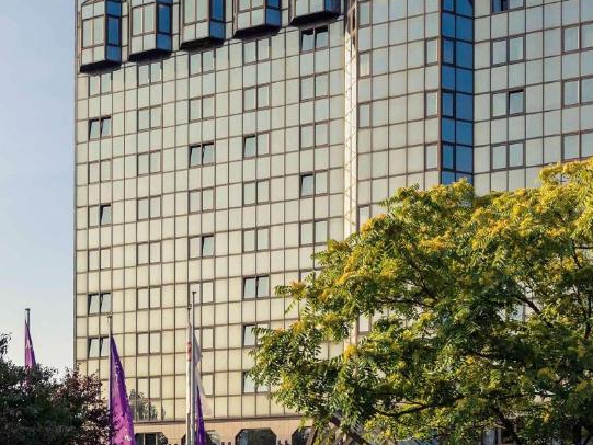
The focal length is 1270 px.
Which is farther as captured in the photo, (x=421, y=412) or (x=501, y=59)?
(x=501, y=59)

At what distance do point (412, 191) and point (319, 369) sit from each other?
4.55 meters

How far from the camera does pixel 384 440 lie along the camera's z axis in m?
29.8

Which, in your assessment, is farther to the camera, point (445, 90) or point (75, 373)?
point (445, 90)

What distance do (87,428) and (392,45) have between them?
43.3 m

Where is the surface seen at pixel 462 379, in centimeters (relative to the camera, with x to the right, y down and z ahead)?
(359, 341, 2758)

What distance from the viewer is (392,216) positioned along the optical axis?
92.3 feet

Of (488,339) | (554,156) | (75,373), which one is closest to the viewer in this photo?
(488,339)

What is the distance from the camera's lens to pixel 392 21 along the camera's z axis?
76.2 m

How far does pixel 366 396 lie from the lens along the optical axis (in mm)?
26718

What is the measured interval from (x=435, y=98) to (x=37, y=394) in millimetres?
48419

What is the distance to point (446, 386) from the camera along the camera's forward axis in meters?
27.8

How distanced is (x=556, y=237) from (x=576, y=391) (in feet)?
11.6

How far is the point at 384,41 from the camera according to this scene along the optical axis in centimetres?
7657

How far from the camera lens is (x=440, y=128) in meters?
73.8

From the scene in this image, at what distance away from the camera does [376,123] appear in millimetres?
76510

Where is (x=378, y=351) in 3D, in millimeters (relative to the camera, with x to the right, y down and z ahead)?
(1721, 2683, 26602)

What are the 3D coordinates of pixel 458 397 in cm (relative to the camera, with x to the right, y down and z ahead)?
(355, 382, 2779)

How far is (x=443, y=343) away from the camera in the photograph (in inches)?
1031

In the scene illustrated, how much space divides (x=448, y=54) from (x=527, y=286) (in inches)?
1860

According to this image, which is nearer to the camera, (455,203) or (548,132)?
(455,203)

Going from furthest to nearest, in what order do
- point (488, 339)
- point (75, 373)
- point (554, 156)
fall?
1. point (554, 156)
2. point (75, 373)
3. point (488, 339)

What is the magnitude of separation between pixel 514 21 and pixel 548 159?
869 centimetres
